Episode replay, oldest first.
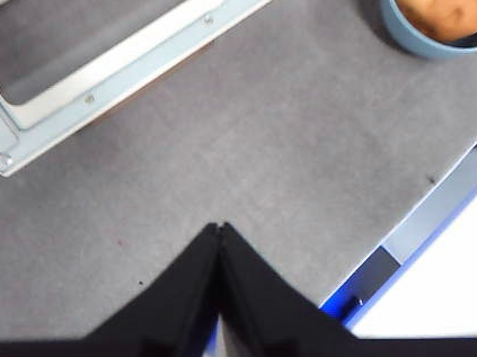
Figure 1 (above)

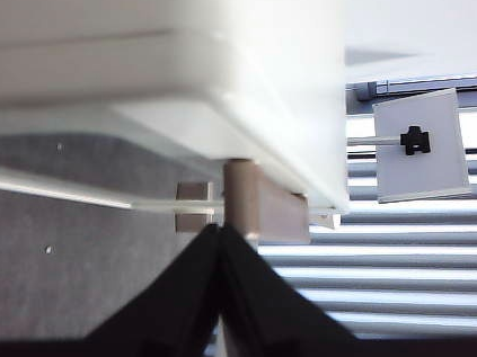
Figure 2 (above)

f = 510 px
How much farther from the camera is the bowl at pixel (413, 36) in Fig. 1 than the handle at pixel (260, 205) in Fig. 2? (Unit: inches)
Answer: 10.8 inches.
